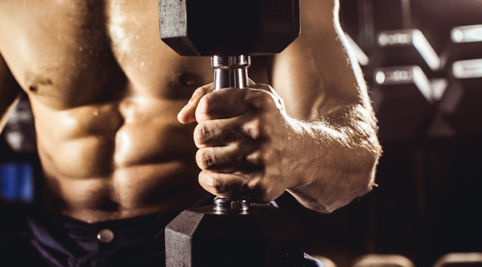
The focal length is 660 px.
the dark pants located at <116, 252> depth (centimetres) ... 82.1
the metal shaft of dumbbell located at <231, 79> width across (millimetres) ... 27
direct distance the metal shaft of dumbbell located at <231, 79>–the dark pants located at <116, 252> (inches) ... 14.9
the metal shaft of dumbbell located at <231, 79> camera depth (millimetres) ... 529
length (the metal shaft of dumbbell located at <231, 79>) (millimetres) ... 123
